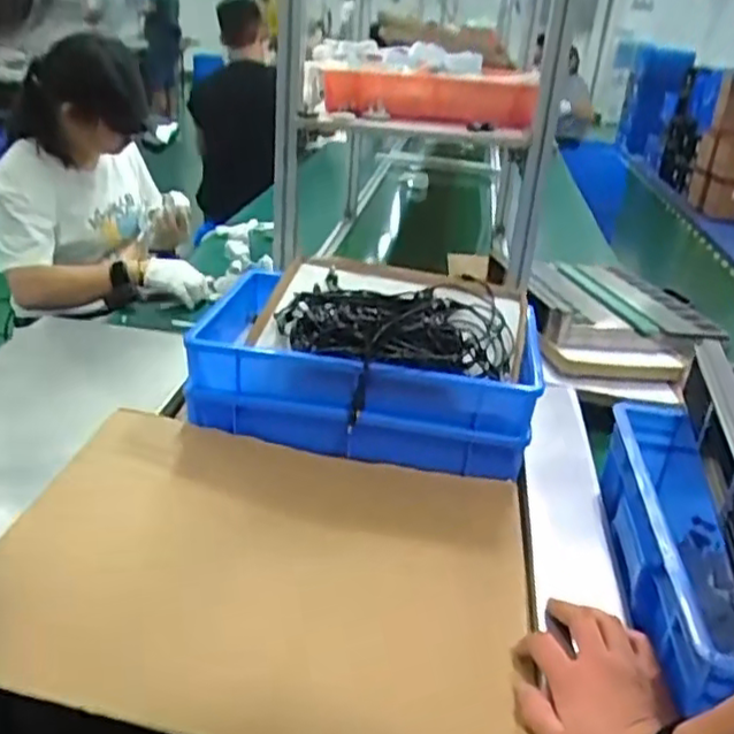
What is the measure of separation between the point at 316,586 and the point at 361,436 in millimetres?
187

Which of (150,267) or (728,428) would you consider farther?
(150,267)

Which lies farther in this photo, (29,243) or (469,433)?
(29,243)

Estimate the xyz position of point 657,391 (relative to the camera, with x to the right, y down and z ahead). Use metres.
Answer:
(0.472, 0.040, 1.206)

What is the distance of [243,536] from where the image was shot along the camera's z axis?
81.1cm

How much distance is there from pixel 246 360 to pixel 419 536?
0.942 feet

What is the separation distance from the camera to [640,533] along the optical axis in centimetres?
72.8

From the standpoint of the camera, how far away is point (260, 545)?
31.69 inches

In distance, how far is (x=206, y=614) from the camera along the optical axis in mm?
712

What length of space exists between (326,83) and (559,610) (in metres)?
0.937

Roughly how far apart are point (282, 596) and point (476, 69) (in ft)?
3.301

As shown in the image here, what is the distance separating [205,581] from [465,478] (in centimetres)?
33.9

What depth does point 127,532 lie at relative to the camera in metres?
0.779

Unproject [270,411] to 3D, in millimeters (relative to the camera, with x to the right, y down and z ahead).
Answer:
(-118, 55, 913)

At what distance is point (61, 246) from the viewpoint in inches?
60.86

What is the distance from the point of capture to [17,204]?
4.588 feet

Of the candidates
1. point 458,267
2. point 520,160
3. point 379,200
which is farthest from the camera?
point 379,200

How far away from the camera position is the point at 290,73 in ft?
3.943

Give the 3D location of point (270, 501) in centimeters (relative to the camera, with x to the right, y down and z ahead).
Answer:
(-11.2, 15.6, 86.7)

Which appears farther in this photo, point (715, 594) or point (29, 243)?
point (29, 243)

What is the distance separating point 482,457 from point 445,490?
61 millimetres

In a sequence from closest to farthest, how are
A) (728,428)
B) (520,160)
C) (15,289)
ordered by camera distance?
(728,428) < (520,160) < (15,289)

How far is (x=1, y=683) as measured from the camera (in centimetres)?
57.3
